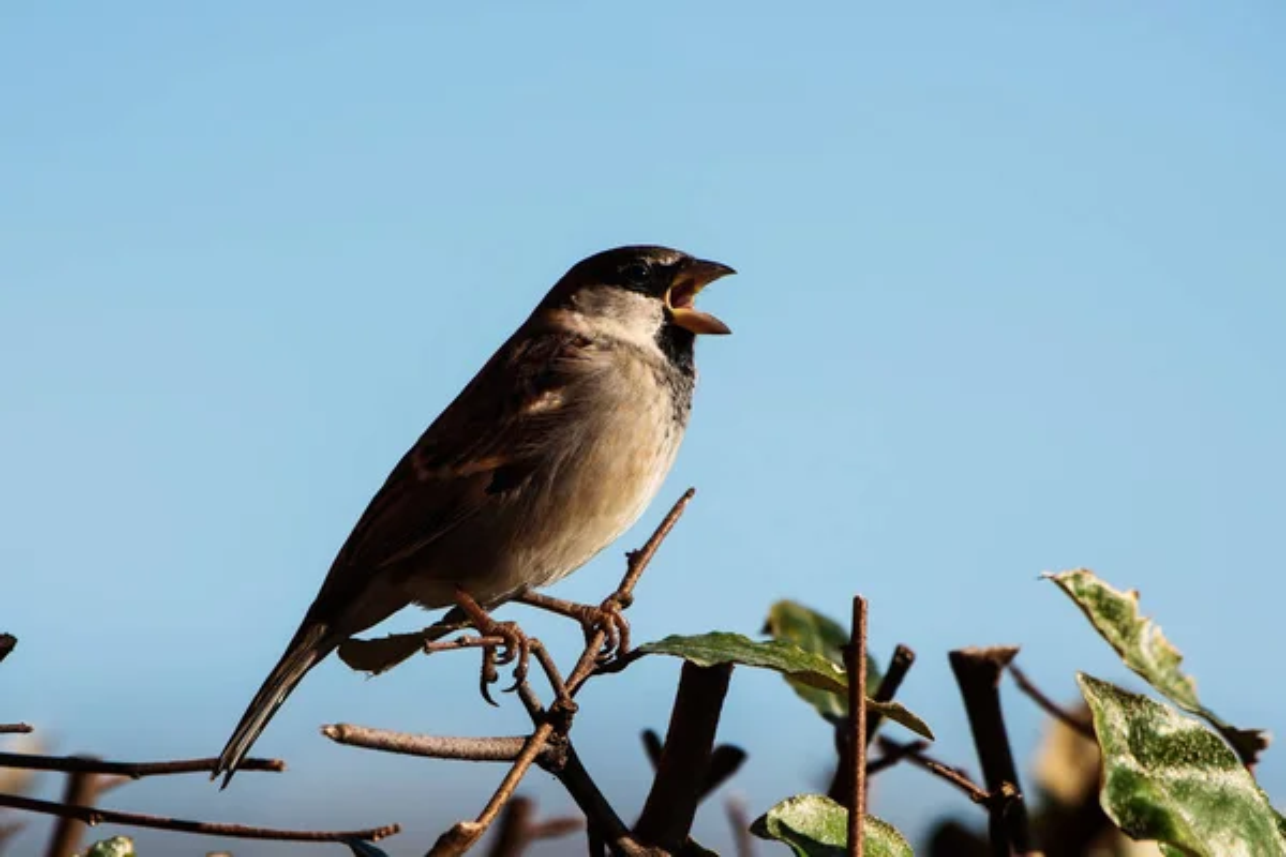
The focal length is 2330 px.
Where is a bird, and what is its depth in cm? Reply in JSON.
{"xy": [521, 463], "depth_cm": 46.7}
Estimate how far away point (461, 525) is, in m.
0.458
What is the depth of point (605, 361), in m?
0.488
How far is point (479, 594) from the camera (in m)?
0.460
